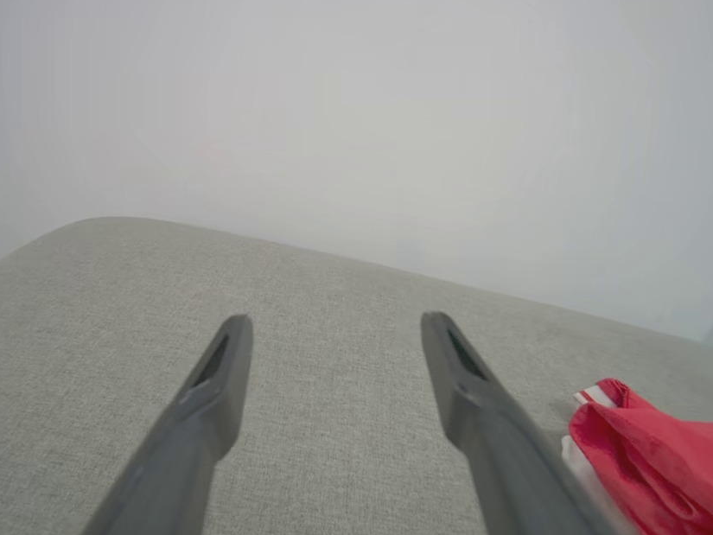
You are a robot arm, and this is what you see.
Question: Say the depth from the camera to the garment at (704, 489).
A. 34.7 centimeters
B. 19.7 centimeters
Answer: B

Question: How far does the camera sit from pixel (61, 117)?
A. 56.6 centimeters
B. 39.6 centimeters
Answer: A

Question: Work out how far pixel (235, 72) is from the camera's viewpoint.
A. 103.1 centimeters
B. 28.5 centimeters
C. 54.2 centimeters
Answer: C

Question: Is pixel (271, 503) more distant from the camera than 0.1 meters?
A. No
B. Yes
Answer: B

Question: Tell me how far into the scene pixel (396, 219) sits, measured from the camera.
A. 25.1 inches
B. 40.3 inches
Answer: A

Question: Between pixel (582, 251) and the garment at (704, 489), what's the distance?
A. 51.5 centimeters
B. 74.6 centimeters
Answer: A

